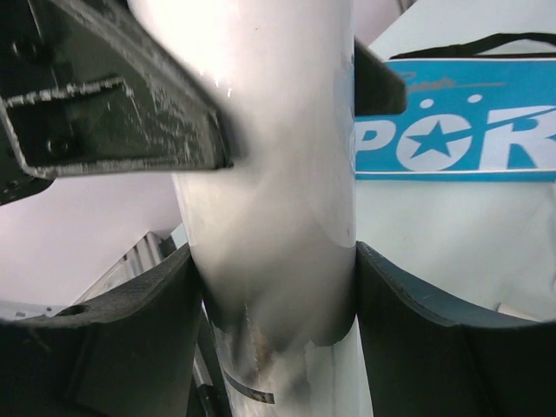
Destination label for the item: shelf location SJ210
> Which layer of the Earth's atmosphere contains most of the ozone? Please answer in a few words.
The stratosphere
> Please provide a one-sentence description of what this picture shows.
A glossy white, roughly cylindrical object is seen close up between dark gripper parts, with a blue item bearing white lettering and a pale surface behind it.
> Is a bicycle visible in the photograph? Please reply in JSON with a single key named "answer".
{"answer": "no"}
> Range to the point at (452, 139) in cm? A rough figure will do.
43 centimeters
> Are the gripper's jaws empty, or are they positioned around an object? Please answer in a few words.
Positioned around an object
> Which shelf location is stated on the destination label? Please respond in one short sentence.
The stated shelf location is SJ210.
